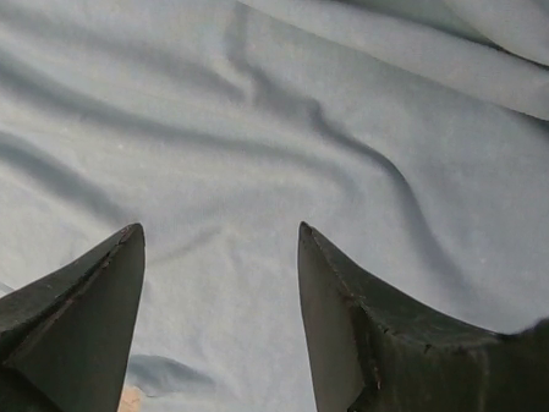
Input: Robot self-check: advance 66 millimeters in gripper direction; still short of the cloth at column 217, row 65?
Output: Yes
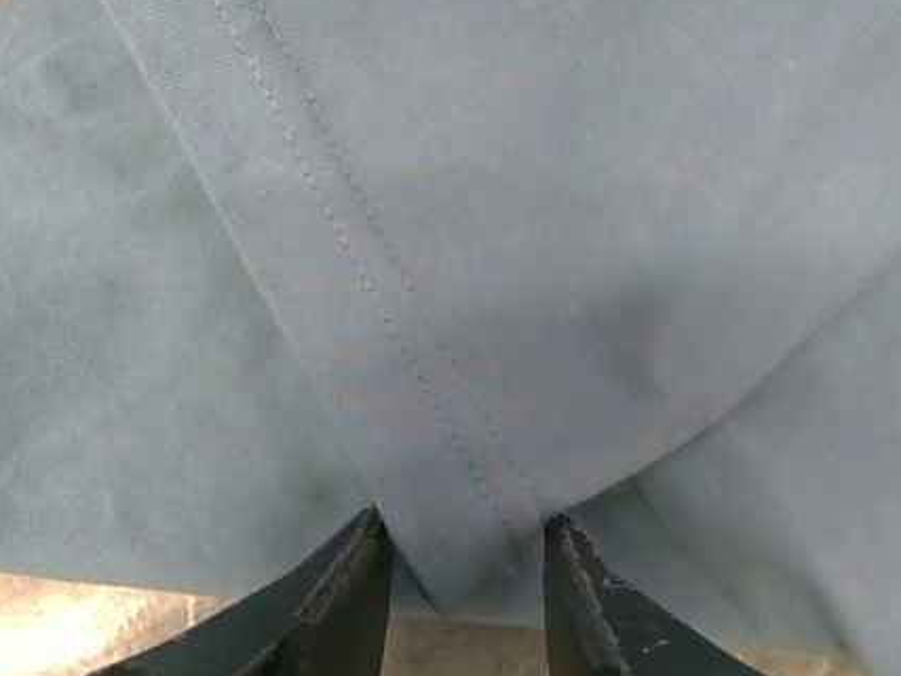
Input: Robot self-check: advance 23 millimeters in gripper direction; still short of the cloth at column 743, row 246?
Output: Yes
